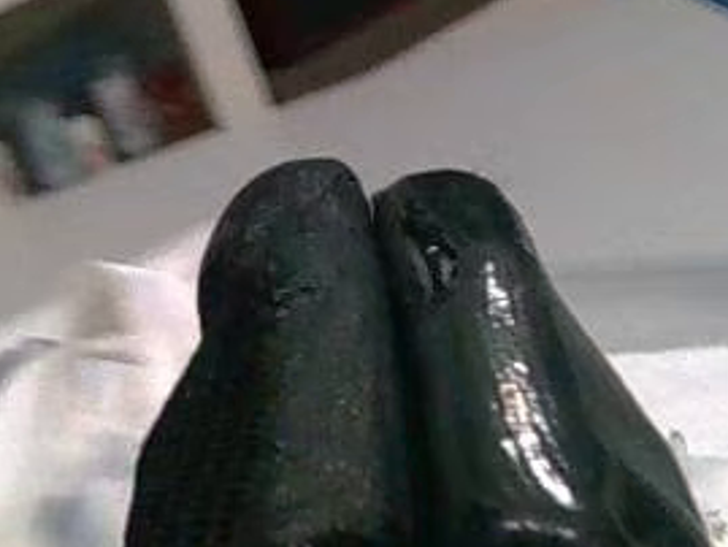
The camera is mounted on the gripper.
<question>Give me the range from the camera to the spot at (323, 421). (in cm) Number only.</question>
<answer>6.5</answer>
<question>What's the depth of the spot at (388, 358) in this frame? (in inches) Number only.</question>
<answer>2.9</answer>
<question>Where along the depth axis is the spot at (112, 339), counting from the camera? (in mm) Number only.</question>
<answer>400</answer>
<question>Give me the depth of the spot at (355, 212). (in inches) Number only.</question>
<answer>3.5</answer>
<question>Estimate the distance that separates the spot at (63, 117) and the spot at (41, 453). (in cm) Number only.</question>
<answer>73.4</answer>
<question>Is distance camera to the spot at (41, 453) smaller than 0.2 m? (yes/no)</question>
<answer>no</answer>
